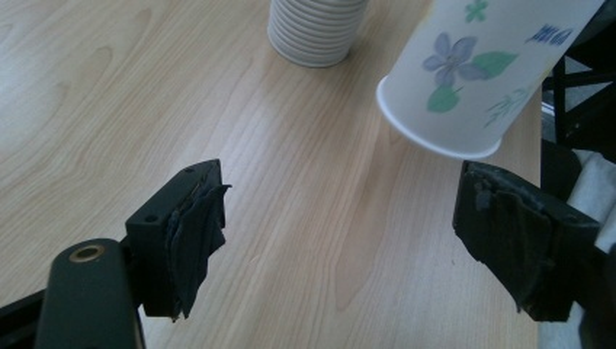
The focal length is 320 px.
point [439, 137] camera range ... 15.5 centimetres
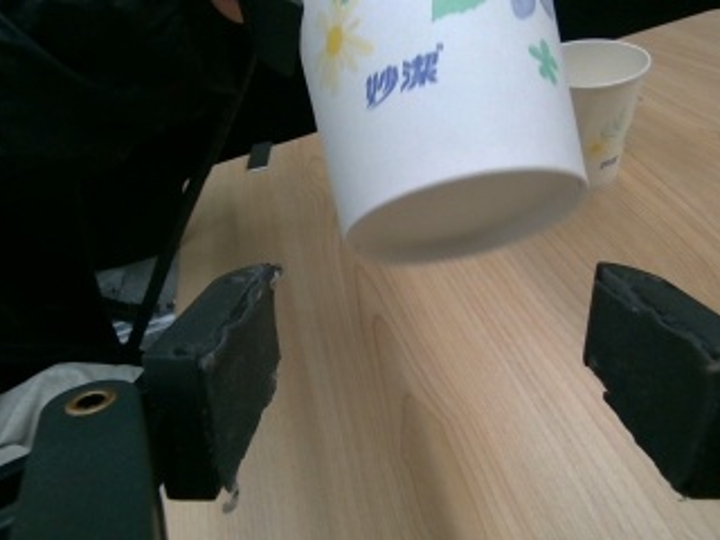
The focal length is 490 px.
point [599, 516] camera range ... 18.5 centimetres
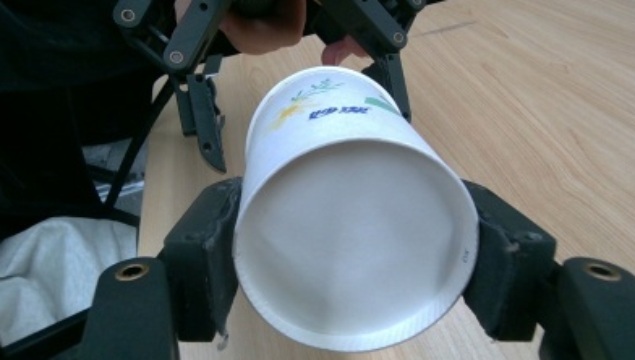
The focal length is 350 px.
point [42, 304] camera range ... 23.1 centimetres
